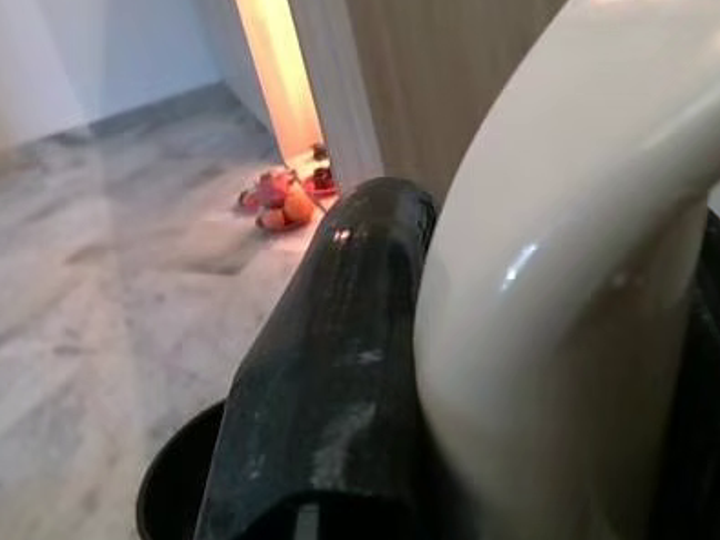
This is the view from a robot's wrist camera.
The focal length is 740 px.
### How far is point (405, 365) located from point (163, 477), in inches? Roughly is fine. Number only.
37

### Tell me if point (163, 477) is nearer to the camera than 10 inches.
No

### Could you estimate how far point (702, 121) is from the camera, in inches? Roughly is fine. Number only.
2

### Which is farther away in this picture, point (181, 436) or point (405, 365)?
point (181, 436)

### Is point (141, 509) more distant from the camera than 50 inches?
No

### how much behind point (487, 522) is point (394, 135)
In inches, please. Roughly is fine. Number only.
47

